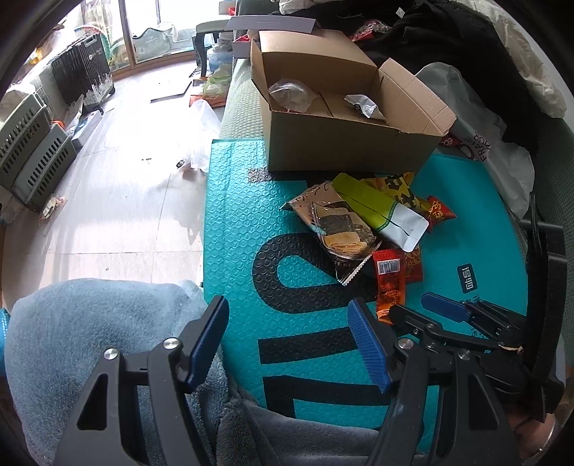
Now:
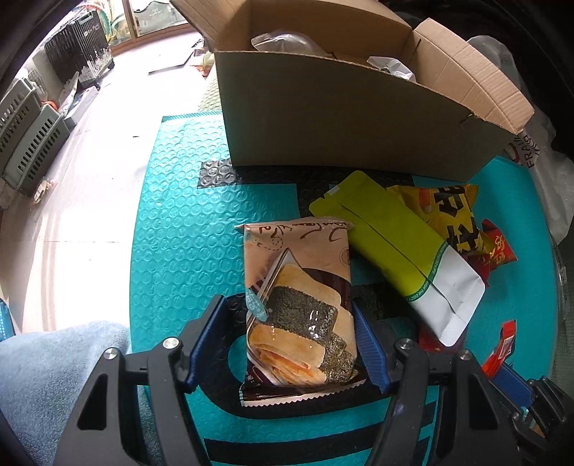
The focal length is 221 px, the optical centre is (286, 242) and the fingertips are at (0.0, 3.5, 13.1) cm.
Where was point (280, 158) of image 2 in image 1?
[296, 167]
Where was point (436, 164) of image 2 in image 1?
[387, 164]
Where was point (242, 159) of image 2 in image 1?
[274, 167]
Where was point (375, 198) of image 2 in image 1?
[353, 185]
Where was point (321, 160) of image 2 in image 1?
[320, 167]
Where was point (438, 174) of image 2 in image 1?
[389, 171]
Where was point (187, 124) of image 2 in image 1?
[232, 146]
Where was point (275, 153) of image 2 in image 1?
[294, 164]
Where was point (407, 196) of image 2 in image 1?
[369, 183]
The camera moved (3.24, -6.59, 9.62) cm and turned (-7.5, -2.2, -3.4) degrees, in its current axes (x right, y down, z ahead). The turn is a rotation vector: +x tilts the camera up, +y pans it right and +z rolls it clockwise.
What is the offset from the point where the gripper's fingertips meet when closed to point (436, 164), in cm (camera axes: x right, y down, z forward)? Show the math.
Match in image 1: (387, 164)
Lens distortion: significant, but it mostly cancels in the depth
Without the rotation = (387, 164) rotated by (7.5, 2.2, 3.4) degrees = (409, 135)
Disparity in y = 135 - 164 = -29 px
Pixels from centre = 135 - 242 = -107 px
Depth = (focal length * move down - pixels from centre * move ahead) / disparity = (221 * (-6.59) - (-107) * 9.62) / (-29) = (-1456.39 - (-1029.34)) / (-29) = -427.05 / (-29) = 14.7 cm
Right of the camera: about 12.7 cm
Down from the camera: about -6.7 cm
Offset = (right, down, depth) - fingertips = (12.7, -6.7, 14.7) - (0.0, 3.5, 13.1) = (12.7, -10.2, 1.6) cm
Between the fingers? no
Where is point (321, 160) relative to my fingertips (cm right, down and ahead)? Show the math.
Match in image 1: (320, 167)
Lens distortion: too large to triangulate
Depth by eye: about 14.4 cm
Right of the camera: about 2.4 cm
Down from the camera: about -5.7 cm
Offset = (right, down, depth) - fingertips = (2.4, -5.7, 14.4) - (0.0, 3.5, 13.1) = (2.4, -9.2, 1.3) cm
Between the fingers? no
